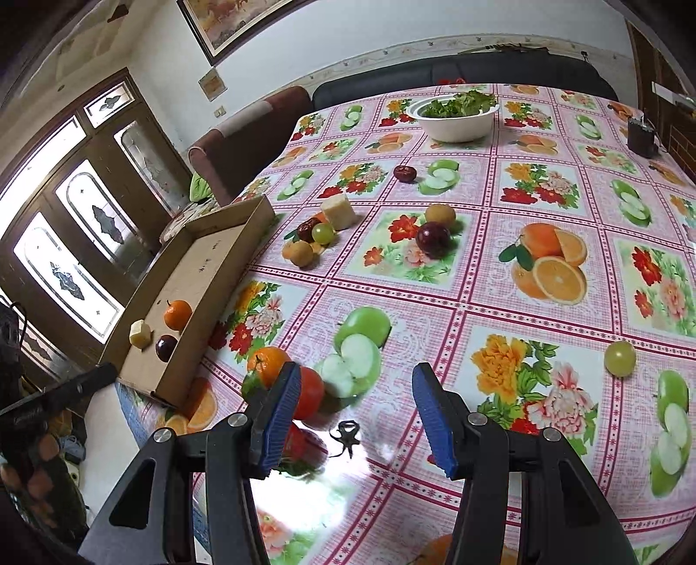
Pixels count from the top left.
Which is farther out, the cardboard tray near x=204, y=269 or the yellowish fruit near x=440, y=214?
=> The cardboard tray
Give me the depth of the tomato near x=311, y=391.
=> Approximately 154 millimetres
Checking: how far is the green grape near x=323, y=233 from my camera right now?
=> Approximately 273 millimetres
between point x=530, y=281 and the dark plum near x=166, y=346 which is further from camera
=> The dark plum near x=166, y=346
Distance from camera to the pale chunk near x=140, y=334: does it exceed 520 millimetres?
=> No
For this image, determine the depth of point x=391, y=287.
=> Approximately 214 millimetres
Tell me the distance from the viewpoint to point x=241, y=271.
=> Approximately 301 millimetres
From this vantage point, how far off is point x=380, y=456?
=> Approximately 134 millimetres
